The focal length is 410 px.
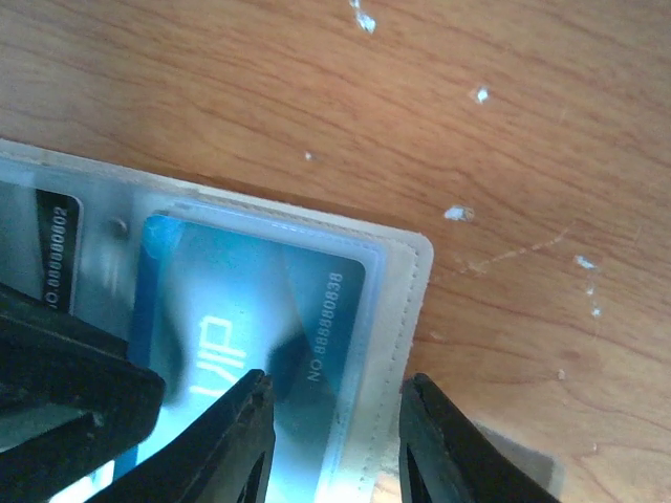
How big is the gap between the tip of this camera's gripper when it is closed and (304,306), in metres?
0.021

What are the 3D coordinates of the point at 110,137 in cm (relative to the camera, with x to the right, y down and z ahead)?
(-5.8, -2.9, 10.6)

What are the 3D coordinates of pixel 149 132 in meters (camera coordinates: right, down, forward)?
(-0.047, -0.030, 0.104)

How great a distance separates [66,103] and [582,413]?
0.500 feet

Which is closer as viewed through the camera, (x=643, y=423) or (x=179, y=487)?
(x=179, y=487)

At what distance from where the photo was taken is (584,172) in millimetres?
92

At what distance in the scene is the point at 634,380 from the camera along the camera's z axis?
0.097 m

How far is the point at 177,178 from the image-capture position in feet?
0.344

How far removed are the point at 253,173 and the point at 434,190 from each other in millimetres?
44

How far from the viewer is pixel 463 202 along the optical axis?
0.097m

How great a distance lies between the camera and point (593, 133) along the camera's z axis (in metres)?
0.091

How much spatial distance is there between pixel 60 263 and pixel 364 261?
7.4 centimetres

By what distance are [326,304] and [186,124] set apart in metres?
0.057

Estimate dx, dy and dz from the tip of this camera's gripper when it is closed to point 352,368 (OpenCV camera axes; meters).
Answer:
(0.003, -0.004, 0.002)

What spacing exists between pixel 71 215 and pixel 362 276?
7.1cm

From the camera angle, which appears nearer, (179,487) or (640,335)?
(179,487)

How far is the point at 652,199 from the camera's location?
0.299 feet

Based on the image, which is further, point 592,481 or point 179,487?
point 592,481

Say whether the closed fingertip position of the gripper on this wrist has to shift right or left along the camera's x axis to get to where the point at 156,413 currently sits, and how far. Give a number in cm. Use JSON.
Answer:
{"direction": "left", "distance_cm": 4.3}

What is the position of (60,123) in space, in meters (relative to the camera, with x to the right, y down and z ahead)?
(-0.072, -0.033, 0.107)

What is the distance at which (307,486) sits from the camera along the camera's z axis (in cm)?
10.4

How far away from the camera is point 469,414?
0.337ft

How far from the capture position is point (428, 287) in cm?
10.0

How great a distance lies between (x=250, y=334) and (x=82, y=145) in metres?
0.067

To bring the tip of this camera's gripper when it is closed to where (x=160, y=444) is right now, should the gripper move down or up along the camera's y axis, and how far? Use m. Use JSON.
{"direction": "down", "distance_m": 0.018}
